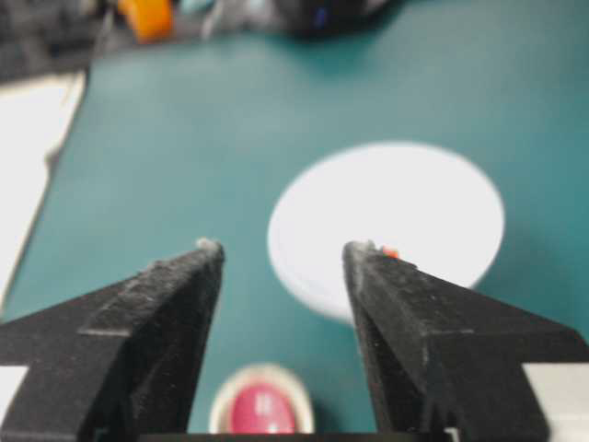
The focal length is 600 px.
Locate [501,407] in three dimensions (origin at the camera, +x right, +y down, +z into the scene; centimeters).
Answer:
(2.7, 2.3, 7.6)

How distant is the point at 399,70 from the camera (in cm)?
63.1

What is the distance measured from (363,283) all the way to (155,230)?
43.5cm

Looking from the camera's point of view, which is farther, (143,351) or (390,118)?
(390,118)

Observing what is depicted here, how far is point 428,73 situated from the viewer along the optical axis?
2.019 ft

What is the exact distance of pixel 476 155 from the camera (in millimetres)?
517

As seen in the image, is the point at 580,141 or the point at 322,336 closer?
the point at 322,336

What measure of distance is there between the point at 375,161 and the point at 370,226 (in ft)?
0.168

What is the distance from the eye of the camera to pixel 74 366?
7.8 cm

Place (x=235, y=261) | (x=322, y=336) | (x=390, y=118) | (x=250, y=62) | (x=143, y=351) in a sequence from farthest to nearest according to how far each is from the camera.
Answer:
(x=250, y=62)
(x=390, y=118)
(x=235, y=261)
(x=322, y=336)
(x=143, y=351)

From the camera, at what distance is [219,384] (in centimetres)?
41.7

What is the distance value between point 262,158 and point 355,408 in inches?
10.89

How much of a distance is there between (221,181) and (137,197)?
0.276ft

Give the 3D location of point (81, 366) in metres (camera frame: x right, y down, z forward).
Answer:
(-0.027, 0.018, 0.078)

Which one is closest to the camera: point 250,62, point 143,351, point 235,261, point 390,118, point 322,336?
point 143,351

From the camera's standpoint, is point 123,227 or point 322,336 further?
point 123,227

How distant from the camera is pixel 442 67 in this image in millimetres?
616

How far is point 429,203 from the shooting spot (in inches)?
17.51

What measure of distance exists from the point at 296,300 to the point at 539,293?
172 millimetres

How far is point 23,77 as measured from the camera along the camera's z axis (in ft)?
2.680

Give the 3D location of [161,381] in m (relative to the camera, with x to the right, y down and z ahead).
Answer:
(-0.026, 0.031, 0.121)

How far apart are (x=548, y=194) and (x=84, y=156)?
0.466m

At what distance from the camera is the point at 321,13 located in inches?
27.95
